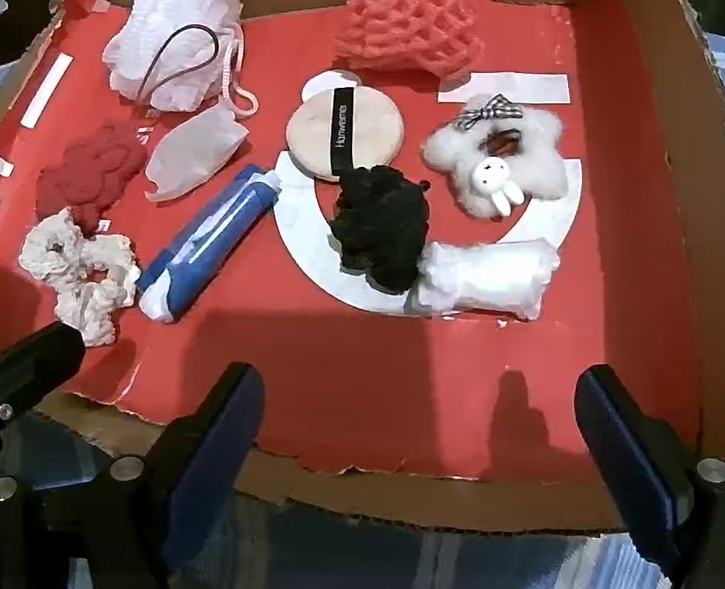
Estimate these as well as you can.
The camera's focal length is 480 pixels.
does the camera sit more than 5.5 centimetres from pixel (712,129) Yes.
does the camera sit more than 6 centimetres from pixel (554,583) Yes.
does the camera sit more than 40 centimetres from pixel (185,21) No.
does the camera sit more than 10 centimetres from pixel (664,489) No.
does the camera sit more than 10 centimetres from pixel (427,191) Yes.
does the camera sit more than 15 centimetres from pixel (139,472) No.
